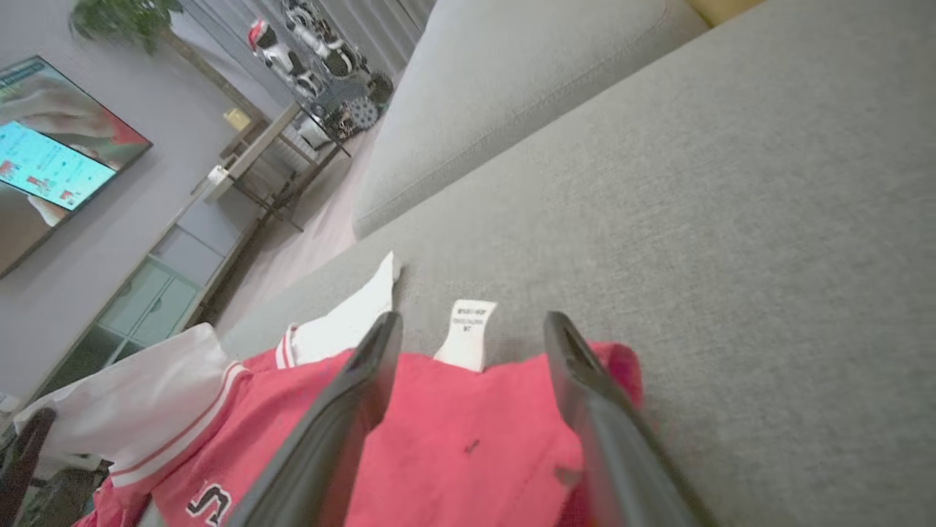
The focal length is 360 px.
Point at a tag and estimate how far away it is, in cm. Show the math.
Position in the image: (469, 332)
Endpoints: (458, 366), (471, 299)
Span in the image = sqrt((471 - 458)**2 + (366 - 299)**2) = 68 px
True span ~ 3.1 cm
Depth = focal length * true span / span in the image = 360 * 3.1 / 68 = 16.4 cm
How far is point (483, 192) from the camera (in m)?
0.285
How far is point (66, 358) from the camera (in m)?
1.499
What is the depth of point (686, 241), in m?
0.148
